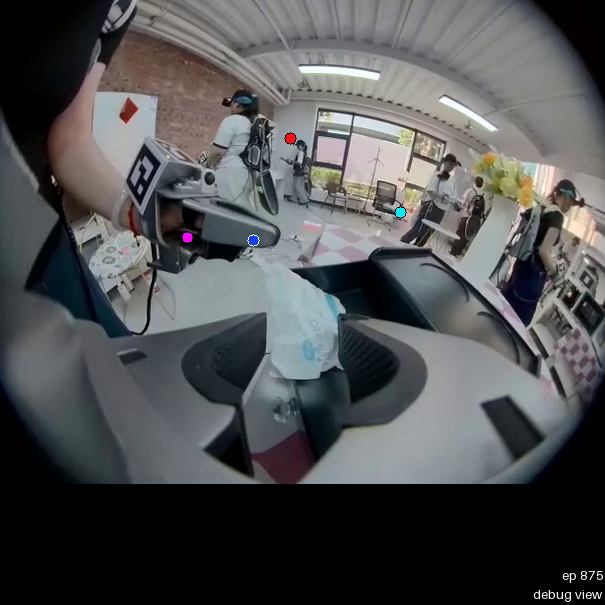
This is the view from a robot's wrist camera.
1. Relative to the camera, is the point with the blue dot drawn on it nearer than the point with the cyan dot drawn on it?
Yes.
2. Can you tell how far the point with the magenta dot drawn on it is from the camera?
About 0.16 m.
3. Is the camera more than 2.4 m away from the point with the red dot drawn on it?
Yes.
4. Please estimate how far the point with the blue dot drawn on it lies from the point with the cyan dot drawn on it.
About 4.19 m.
